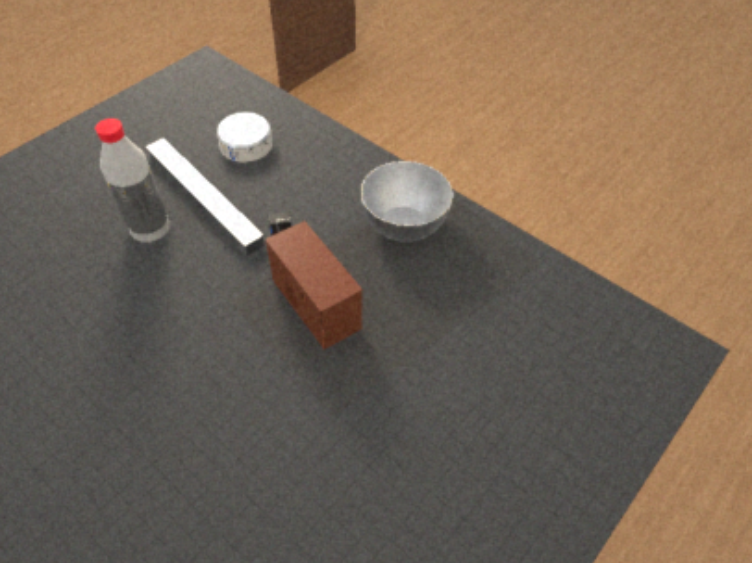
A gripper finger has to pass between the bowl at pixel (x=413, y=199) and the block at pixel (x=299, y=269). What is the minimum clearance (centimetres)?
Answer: 9.0 cm
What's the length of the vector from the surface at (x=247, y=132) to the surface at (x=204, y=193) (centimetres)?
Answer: 13.4 cm
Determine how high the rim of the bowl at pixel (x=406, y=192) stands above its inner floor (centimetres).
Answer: 6.0 cm
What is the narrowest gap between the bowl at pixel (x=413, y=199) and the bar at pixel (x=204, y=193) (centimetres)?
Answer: 14.4 cm
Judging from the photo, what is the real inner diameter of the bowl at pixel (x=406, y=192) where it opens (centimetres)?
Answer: 12.4 cm
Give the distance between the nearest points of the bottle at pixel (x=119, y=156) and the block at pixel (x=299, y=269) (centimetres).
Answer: 18.3 cm
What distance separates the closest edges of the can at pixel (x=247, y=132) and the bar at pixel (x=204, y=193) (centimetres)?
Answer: 6.0 cm
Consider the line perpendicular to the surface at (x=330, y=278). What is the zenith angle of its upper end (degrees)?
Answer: 0°
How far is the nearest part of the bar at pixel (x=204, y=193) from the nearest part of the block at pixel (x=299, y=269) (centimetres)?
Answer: 5.9 cm
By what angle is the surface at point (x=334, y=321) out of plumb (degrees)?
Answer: 0°
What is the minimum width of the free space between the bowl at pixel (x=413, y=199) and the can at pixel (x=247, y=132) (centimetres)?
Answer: 19.8 cm
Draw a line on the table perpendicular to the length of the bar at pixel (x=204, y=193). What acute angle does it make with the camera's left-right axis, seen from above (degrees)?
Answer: 43°
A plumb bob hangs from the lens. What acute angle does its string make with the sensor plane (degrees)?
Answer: 51°
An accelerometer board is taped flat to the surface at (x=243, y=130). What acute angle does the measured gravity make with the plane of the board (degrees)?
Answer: 90°
